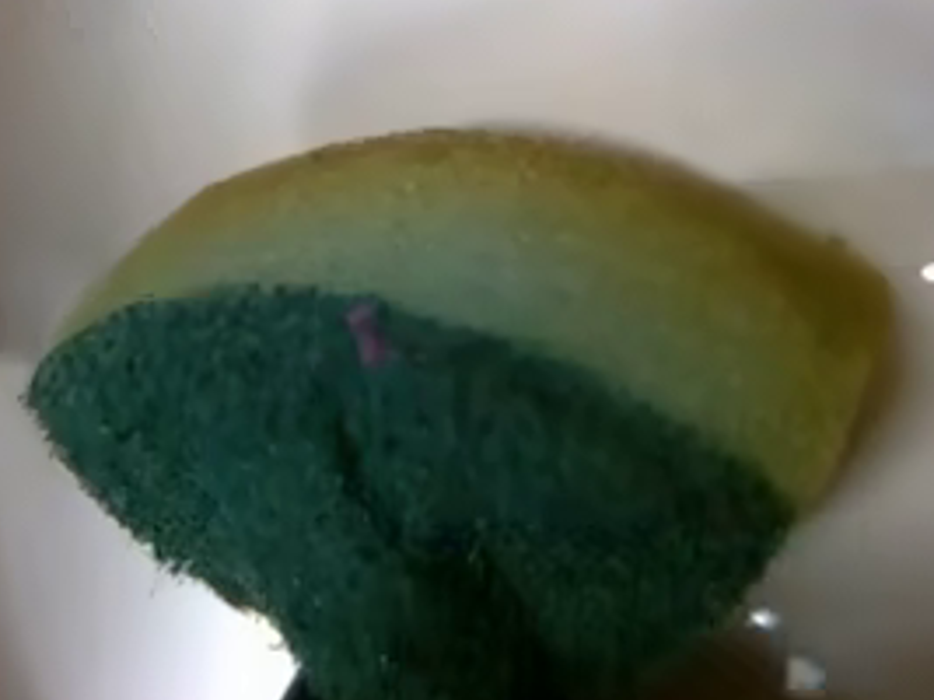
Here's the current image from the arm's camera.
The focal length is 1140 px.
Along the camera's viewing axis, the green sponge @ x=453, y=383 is 7.1 centimeters out.
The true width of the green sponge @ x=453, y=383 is 4.7 centimeters.
